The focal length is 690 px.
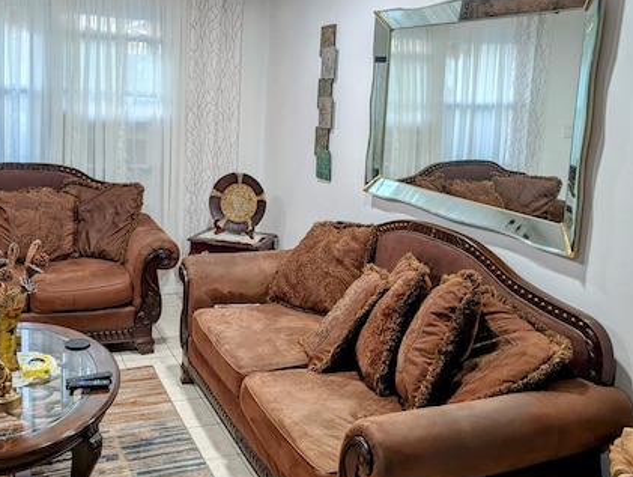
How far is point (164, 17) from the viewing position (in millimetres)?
4862

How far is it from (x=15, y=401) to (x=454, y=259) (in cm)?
178

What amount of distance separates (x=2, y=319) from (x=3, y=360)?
16cm

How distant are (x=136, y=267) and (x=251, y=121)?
1.84m

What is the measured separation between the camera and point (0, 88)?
176 inches

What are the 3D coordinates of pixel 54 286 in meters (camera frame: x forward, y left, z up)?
(3.85, 1.47, -0.27)

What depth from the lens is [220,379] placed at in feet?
10.2

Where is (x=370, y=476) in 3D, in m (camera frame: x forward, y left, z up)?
(1.91, -0.15, -0.65)

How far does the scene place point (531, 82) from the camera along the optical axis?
8.97 ft

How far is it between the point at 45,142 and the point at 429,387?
135 inches

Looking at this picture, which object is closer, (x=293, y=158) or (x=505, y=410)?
(x=505, y=410)

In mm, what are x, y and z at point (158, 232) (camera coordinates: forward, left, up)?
(4259, 982, 38)

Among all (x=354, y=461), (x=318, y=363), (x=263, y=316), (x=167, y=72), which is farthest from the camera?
(x=167, y=72)

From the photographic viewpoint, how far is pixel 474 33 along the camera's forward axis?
3.02m

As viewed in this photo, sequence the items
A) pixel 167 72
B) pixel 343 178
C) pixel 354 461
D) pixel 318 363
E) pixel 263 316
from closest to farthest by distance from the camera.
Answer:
pixel 354 461 → pixel 318 363 → pixel 263 316 → pixel 343 178 → pixel 167 72

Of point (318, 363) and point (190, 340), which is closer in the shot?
point (318, 363)

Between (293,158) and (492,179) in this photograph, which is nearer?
(492,179)

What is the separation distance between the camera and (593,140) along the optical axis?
246cm

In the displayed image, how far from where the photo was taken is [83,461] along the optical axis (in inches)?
92.5

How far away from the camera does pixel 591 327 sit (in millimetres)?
2353

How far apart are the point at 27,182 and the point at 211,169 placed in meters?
1.33

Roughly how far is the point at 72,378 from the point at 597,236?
1960mm

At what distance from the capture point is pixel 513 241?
9.38 ft
